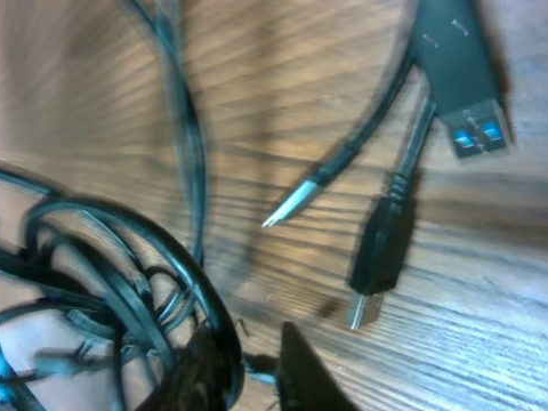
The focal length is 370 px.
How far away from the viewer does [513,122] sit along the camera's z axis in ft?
0.290

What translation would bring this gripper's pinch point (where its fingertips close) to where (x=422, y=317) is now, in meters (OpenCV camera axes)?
(0.051, 0.001, 0.023)

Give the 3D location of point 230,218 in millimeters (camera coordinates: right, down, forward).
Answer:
(-19, 6, 163)

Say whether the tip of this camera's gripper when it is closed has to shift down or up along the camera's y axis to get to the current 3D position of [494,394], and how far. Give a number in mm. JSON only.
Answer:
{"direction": "down", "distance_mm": 21}

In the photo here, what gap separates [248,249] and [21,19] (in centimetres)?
23.5

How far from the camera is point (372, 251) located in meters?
0.114

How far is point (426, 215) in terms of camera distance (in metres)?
0.108

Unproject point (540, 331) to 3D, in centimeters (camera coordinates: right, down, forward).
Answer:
(6.8, 3.2, 9.7)

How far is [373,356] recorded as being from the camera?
134 mm

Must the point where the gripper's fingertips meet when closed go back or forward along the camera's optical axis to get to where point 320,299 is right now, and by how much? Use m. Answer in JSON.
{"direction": "forward", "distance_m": 0.048}

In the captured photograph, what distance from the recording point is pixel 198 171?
0.168 meters

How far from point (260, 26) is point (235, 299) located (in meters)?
0.119

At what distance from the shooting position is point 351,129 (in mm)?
115

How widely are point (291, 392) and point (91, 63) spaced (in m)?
0.206

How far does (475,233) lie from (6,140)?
1.305 ft

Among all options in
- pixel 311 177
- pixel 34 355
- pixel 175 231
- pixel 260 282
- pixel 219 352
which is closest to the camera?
pixel 219 352

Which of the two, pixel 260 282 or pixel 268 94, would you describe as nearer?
pixel 268 94

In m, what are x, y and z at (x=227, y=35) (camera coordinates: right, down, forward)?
(-0.017, -0.063, 0.135)

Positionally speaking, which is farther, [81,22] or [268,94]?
[81,22]

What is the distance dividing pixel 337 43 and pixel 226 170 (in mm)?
68

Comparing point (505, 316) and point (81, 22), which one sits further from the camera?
point (81, 22)

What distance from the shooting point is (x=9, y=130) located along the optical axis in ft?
1.073

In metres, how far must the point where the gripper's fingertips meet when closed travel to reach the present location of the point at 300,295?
0.055

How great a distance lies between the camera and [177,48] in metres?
0.154

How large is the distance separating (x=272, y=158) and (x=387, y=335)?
0.242 ft

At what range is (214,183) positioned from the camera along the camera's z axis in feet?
0.535

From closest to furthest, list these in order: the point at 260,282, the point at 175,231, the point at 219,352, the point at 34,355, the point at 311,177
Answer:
1. the point at 219,352
2. the point at 311,177
3. the point at 260,282
4. the point at 175,231
5. the point at 34,355
